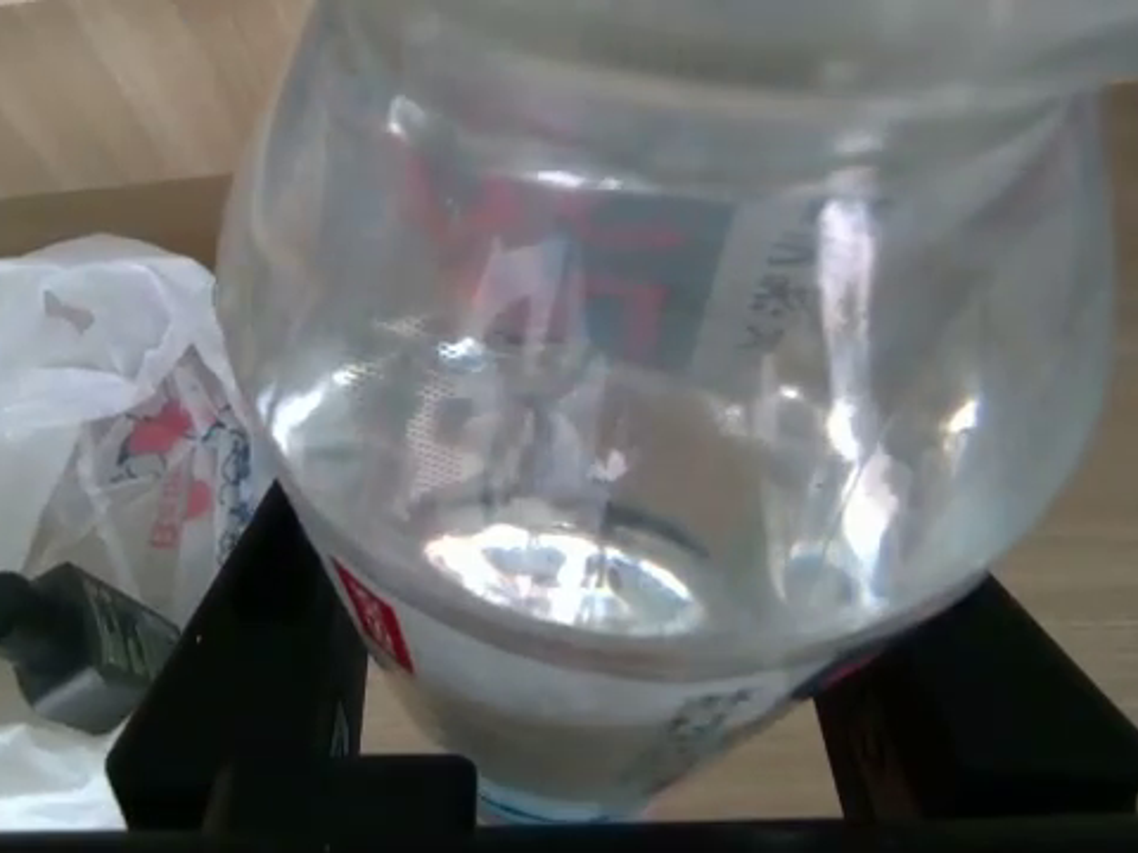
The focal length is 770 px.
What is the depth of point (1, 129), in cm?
57.8
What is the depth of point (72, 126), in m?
0.573
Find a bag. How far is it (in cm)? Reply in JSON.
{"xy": [50, 451], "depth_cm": 46.9}
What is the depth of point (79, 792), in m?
0.316
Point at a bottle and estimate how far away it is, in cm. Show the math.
Location: (86, 643)
Endpoints: (21, 687), (86, 574)
Size in pixels = sqrt((86 - 21)**2 + (687 - 574)**2) = 130 px
Physical size ~ 5.4 cm
Distance = focal length * physical size / size in pixels = 770 * 5.4 / 130 = 32.0 cm
